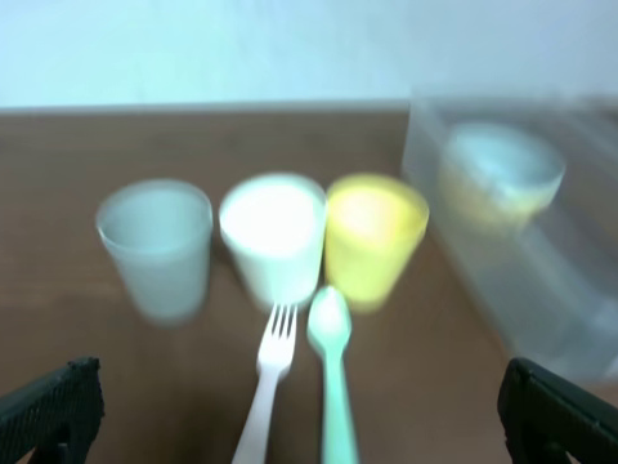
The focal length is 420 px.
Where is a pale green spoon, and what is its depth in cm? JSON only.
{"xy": [331, 324], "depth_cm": 32.7}
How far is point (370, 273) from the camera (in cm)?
31.4
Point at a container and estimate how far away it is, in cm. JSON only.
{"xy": [573, 251], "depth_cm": 43.2}
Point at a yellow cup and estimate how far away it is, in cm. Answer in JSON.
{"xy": [376, 208], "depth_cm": 34.9}
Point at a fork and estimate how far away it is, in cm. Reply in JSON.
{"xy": [276, 349], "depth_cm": 31.4}
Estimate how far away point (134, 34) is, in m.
0.532
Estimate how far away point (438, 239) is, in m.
0.431
